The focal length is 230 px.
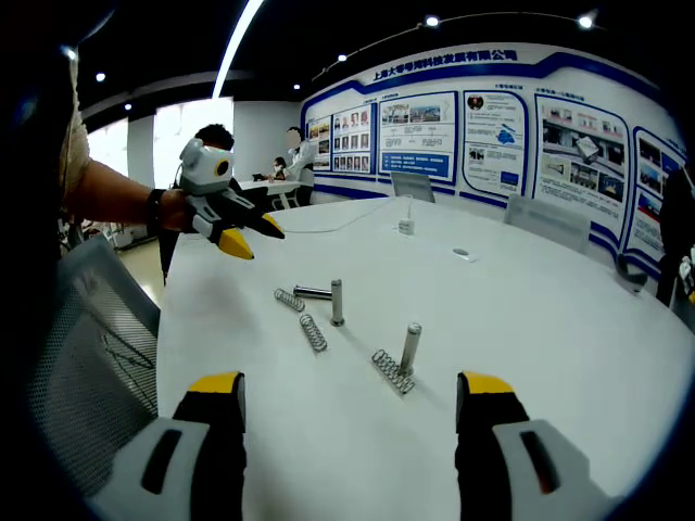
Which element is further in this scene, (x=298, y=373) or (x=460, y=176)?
(x=460, y=176)

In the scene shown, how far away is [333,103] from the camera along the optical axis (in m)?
3.197

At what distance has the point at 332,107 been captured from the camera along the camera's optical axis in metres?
3.250

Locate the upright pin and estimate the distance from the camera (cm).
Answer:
[409, 347], 18.3 cm

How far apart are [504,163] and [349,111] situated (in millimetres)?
2509

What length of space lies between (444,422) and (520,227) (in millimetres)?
993

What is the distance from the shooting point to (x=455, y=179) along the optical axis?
2.059m

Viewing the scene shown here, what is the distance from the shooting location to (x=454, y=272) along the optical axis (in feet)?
1.302

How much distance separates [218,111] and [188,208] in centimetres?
467.5

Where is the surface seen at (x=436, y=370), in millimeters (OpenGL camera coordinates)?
(84, -102, -201)

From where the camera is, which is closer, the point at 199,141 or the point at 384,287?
the point at 199,141

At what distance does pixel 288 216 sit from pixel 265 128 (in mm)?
4292

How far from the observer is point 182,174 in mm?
232

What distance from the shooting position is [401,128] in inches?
93.21

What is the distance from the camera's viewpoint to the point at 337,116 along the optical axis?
10.593ft

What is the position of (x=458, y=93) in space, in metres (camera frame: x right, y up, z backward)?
(1.080, 1.760, -1.619)

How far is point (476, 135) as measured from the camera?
1.680 metres

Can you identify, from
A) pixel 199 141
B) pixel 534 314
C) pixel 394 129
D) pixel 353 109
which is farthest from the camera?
pixel 353 109
